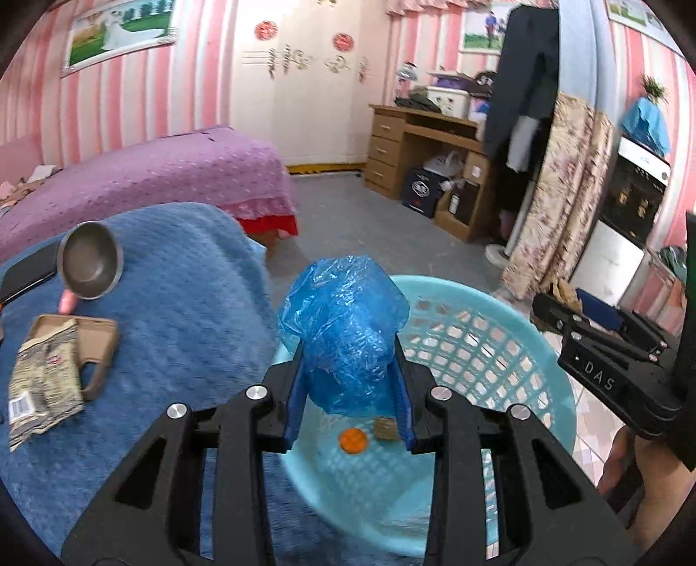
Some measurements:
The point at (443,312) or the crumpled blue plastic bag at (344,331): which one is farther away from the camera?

point at (443,312)

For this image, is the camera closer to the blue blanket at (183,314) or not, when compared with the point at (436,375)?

Yes

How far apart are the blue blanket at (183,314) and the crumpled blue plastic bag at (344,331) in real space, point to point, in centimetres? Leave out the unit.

16.4

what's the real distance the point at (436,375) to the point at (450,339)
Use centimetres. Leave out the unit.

6.2

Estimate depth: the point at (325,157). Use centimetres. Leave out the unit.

246.6

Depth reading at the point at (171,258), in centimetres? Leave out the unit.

24.9

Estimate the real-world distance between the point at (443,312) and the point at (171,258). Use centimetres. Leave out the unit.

30.5

